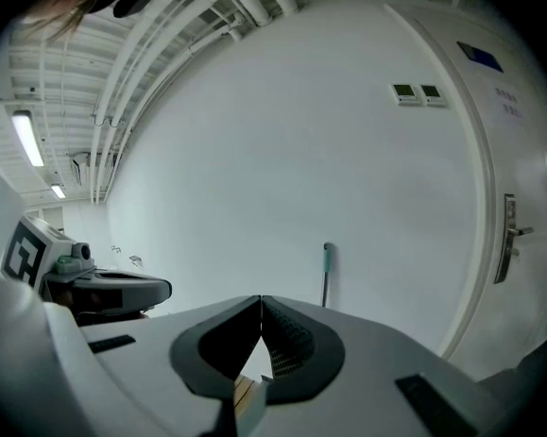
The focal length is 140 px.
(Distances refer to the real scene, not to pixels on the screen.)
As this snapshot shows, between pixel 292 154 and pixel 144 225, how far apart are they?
157.2 centimetres

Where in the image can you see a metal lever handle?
(511, 231)

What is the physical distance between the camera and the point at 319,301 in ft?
1.620

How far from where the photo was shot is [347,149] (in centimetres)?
41.4

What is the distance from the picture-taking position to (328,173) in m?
0.449

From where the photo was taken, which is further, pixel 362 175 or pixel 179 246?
pixel 179 246

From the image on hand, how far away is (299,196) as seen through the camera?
1.633 feet

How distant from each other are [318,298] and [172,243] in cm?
102.3

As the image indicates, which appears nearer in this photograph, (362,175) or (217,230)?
(362,175)

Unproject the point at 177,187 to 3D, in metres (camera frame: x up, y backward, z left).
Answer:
(0.209, -0.815, 0.632)

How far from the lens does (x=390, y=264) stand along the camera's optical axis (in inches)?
15.16

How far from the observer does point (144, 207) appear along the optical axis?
1114 mm

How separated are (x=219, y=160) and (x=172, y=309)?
1.497 m

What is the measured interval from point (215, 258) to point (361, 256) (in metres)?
0.667

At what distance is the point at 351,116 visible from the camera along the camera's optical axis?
0.390 m

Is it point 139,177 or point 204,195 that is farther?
point 139,177

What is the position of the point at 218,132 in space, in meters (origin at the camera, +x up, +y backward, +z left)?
(0.436, -0.627, 0.271)

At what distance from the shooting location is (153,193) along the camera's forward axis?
991 millimetres
